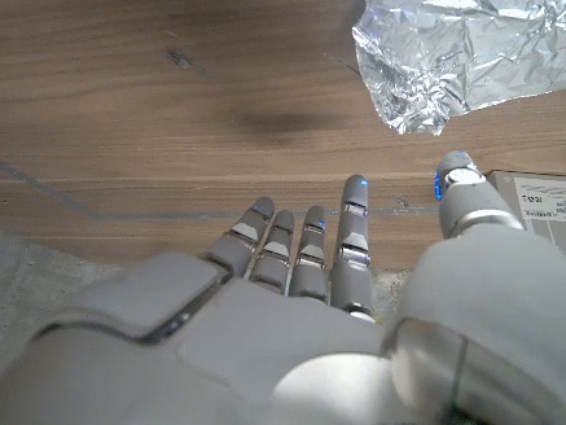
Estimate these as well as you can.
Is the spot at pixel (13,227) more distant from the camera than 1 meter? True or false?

False

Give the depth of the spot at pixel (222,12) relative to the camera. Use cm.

17.0 centimeters

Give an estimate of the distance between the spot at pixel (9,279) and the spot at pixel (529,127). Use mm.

768 millimeters

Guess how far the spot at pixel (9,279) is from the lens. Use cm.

58.0 centimeters

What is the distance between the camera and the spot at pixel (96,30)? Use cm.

19.6 centimeters

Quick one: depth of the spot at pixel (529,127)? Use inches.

7.7 inches

